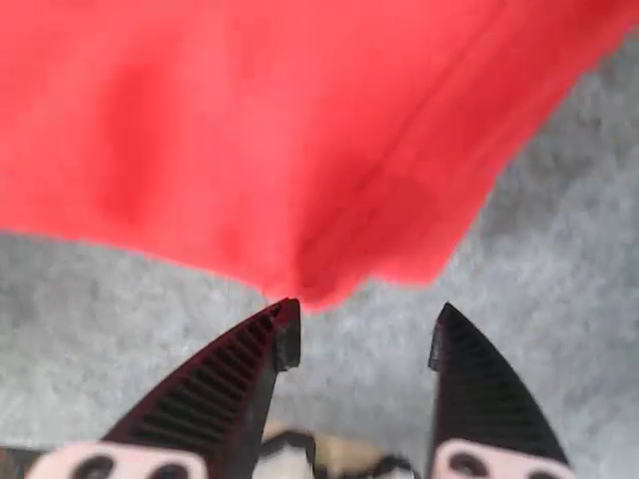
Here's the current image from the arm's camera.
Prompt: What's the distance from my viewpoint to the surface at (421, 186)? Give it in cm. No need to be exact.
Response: Estimated at 13 cm.

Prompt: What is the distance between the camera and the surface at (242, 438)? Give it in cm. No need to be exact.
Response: Roughly 9 cm.

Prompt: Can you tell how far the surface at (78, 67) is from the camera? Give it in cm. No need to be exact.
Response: I'd say 11 cm.

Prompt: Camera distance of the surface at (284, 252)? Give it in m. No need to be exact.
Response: Close to 0.15 m.

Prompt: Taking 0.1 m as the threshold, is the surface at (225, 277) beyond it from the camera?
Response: yes

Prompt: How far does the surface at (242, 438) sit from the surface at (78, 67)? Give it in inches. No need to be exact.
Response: My estimate is 4 in.

